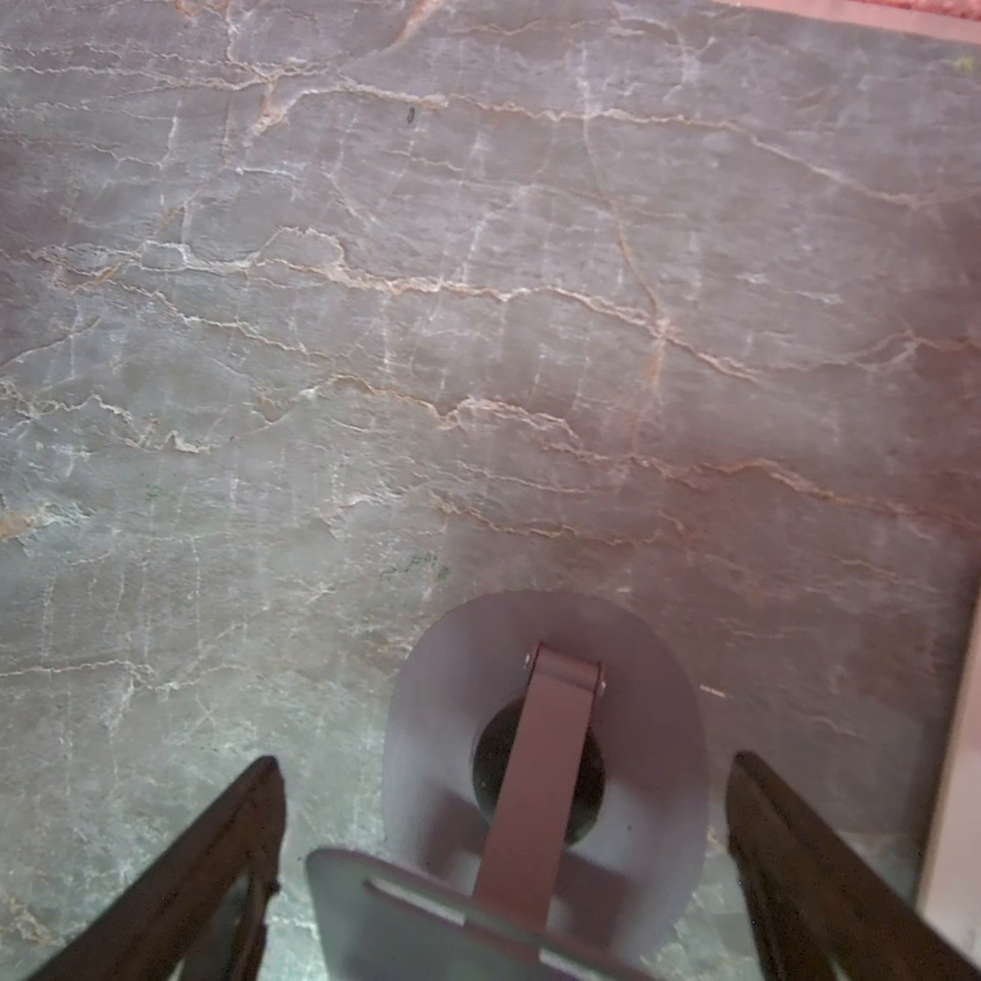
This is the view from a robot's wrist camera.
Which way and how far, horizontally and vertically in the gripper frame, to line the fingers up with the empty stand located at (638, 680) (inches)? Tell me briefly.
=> You'd move 1.4 inches to the right and 0.8 inches down.
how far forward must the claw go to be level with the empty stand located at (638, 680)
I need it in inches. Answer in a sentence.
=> The approach depth from the fingertips to the empty stand located at (638, 680) is about 1.8 inches.
